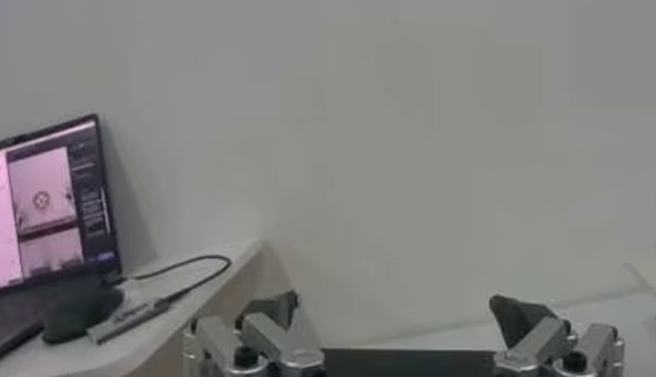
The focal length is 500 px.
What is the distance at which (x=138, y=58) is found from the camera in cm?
79.2

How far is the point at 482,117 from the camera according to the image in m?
0.674

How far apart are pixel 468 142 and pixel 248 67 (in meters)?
0.340

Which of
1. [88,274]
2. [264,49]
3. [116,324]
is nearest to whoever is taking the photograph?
[116,324]

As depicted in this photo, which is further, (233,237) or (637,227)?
(233,237)

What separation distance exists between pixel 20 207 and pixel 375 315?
1.942 feet

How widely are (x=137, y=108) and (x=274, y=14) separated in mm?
266

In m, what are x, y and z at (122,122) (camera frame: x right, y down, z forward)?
(-0.322, -0.105, 0.820)

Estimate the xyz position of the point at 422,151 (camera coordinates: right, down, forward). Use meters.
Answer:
(0.136, -0.053, 0.704)

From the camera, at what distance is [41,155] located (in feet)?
2.752

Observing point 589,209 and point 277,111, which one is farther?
point 277,111

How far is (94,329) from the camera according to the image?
539 mm

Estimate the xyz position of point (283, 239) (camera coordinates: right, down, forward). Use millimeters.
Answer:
(-67, 78, 785)

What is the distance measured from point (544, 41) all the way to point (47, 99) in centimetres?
76.9

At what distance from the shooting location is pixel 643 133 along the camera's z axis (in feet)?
2.038

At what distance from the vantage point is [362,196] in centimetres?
73.9

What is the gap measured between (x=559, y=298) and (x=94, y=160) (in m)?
0.732

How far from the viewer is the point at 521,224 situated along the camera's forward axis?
0.685 m

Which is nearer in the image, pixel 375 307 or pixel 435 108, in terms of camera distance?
pixel 435 108

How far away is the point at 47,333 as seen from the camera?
0.568 meters

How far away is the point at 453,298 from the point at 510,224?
0.462 feet

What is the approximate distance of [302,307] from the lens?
79.8cm

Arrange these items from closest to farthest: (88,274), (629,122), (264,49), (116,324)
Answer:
1. (116,324)
2. (629,122)
3. (264,49)
4. (88,274)
